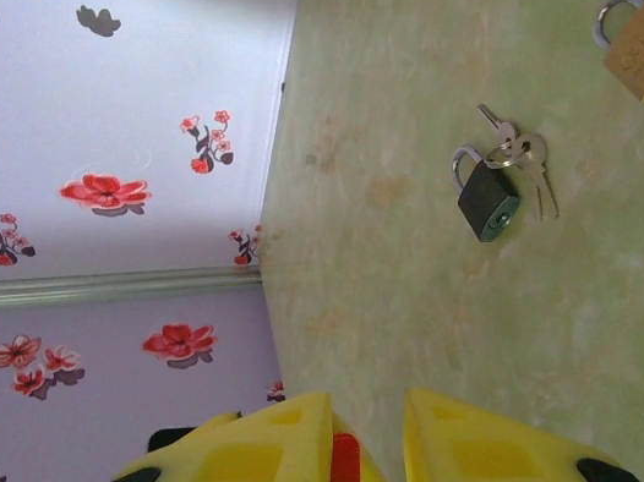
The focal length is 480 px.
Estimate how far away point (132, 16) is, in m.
0.53
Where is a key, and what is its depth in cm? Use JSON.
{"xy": [530, 151], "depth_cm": 21.7}
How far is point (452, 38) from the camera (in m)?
0.28
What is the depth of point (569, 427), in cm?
20.4
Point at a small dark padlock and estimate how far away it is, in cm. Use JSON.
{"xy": [490, 197], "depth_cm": 23.0}
